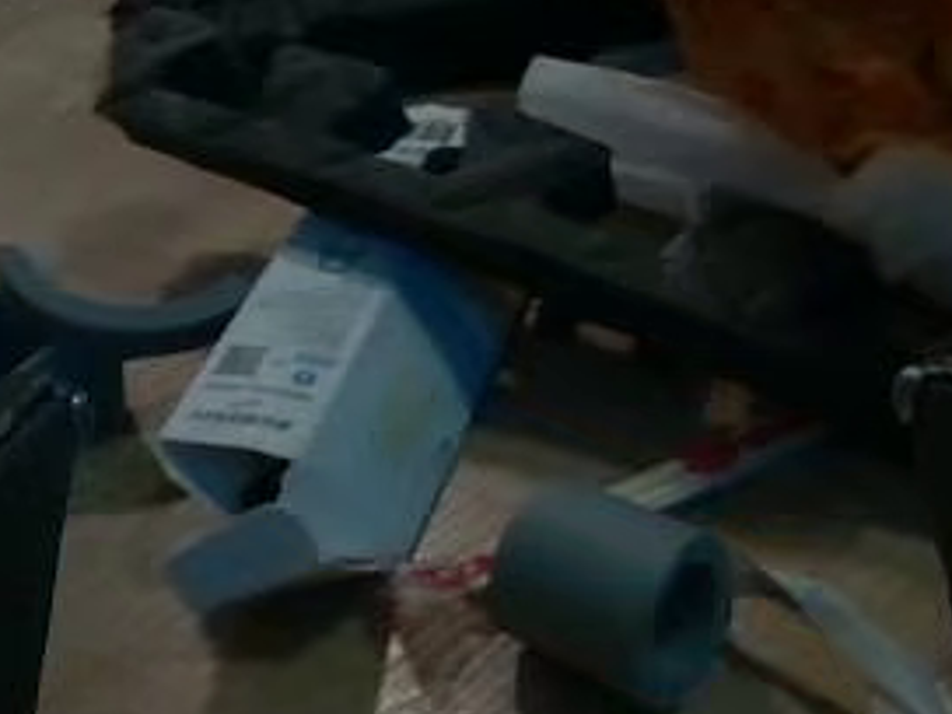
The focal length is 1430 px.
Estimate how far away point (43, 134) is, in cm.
46.8
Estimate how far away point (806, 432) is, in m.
0.28
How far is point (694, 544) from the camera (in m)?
0.23
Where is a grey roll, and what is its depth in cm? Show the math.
Location: (610, 586)
Opposite edges: (505, 534), (721, 642)
Size in the image = sqrt((721 - 505)^2 + (642 - 534)^2) = 241 px
True size: about 3.9 cm
Distance = focal length * true size / size in the image = 1430 * 3.9 / 241 = 23.1 cm
